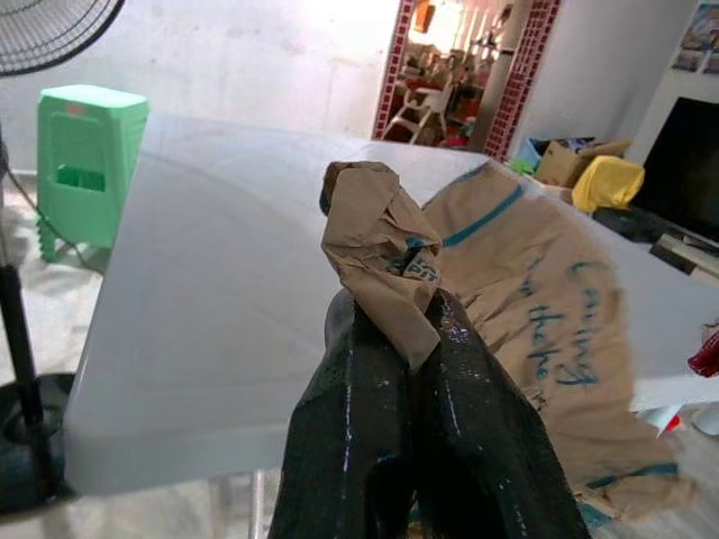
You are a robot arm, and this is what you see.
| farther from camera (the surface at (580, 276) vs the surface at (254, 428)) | surface at (254, 428) |
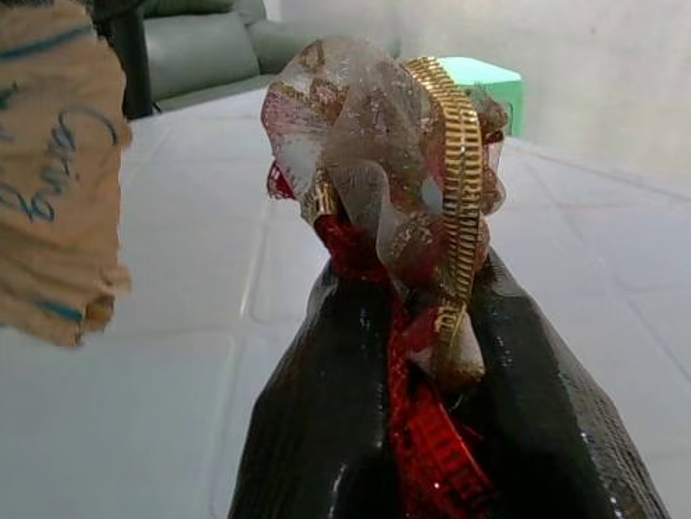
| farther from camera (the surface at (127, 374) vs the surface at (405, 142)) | surface at (127, 374) |
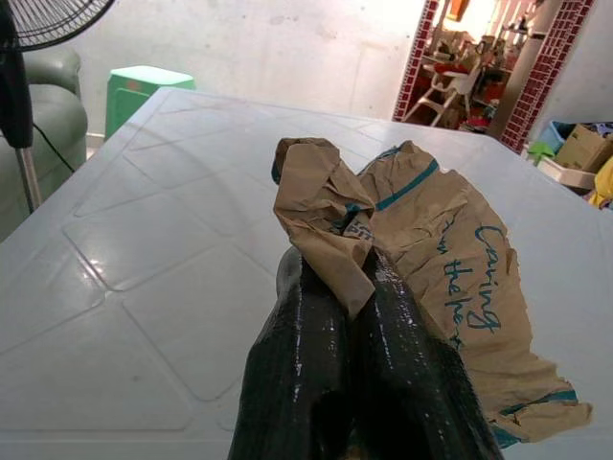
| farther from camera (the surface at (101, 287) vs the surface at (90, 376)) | surface at (101, 287) |
